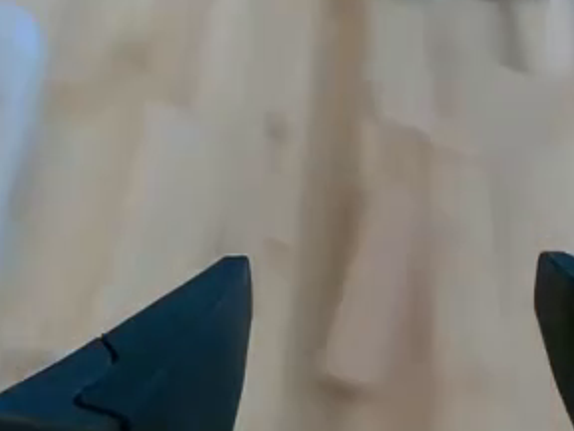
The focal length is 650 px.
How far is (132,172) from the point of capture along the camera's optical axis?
348 mm

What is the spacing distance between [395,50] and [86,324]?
0.278 metres

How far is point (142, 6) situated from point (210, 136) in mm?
103

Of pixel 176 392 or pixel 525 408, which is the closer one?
pixel 176 392

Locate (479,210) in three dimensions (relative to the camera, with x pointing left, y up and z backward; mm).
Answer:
(-122, 3, -401)

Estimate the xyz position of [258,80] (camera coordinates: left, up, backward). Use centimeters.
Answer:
(1.7, 8.4, -40.2)

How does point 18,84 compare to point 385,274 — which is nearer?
point 18,84

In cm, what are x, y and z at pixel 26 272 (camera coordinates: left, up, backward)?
(11.9, -2.6, -30.9)

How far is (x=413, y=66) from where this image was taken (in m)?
0.448

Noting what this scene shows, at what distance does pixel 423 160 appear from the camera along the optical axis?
0.408 m

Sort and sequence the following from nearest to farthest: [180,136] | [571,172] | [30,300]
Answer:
[30,300] → [180,136] → [571,172]

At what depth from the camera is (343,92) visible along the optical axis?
41.7 cm

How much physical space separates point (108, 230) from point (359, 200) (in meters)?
0.142

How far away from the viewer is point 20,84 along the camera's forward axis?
31.9 cm

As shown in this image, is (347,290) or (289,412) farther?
(347,290)

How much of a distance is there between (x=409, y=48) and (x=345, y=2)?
0.189 feet

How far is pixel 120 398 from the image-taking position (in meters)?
0.064

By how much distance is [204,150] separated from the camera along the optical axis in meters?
0.367

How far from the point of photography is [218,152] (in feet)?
1.209

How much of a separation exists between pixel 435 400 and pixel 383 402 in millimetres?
29

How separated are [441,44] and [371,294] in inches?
8.54

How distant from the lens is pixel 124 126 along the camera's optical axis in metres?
0.360

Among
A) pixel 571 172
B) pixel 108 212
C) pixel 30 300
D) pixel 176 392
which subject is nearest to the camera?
pixel 176 392
